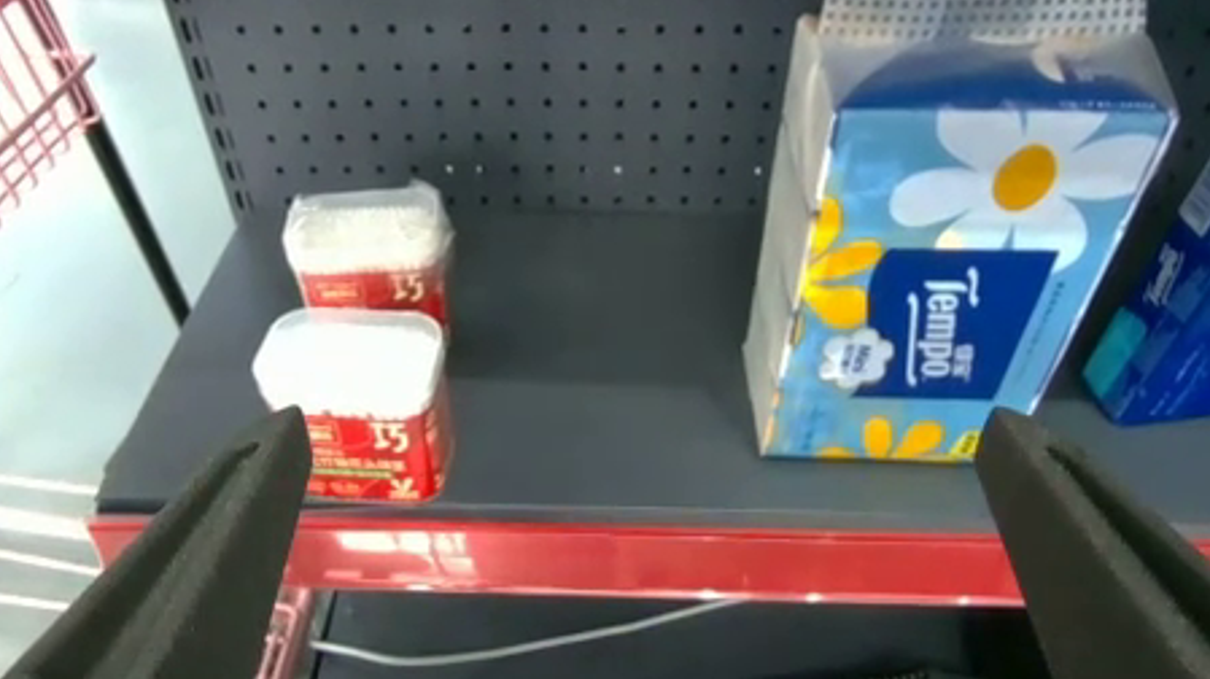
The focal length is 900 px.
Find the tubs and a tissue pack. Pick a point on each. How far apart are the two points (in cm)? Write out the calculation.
Tubs: at (354, 400), depth ≈ 43.2 cm
Tissue pack: at (966, 241), depth ≈ 39.7 cm
Offset in the image plane ≈ 28.9 cm
Depth offset = 43.2 - 39.7 = 3.5 cm
Total distance = √(offset in the image plane² + depth offset²) = √(28.9² + 3.5²) = 29.1 cm
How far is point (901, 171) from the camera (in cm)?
37.3
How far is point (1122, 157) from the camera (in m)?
0.369
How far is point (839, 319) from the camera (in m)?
0.429
